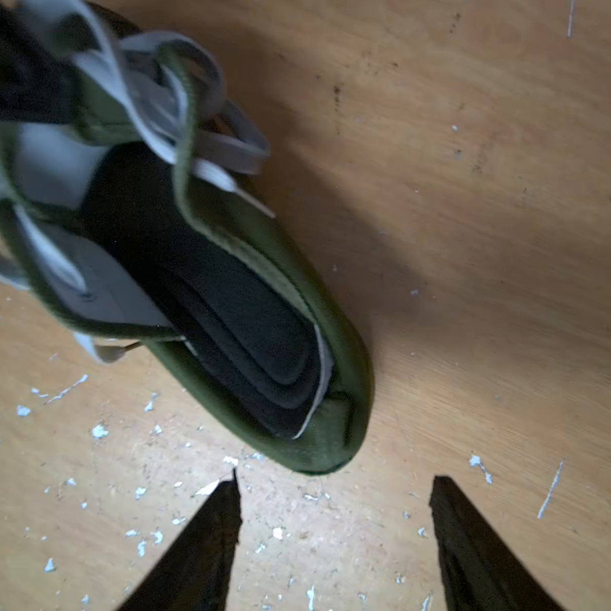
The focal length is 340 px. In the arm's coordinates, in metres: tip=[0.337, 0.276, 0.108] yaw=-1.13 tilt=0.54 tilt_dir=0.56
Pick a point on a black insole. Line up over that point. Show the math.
Black insole: pixel (250, 338)
Where the gripper would land: (334, 432)
Gap right in the picture ≈ -0.047 m
Gap up in the picture ≈ 0.040 m
Picture right, in the arm's axes = (cos(yaw), sin(yaw)) = (cos(-1.13), sin(-1.13)) = (0.427, -0.904)
Picture up, in the arm's axes = (-sin(yaw), cos(yaw)) = (0.904, 0.427)
Move = gap right * picture right + gap up * picture up = -0.047 * (0.427, -0.904) + 0.040 * (0.904, 0.427) = (0.016, 0.060) m
Target = tip + move = (0.337, 0.276) + (0.016, 0.060) = (0.353, 0.336) m
Distance to move = sqrt(0.016^2 + 0.060^2) = 0.062 m
Lined up to begin with (within 0.02 m)? 0.062 >= 0.02, so no
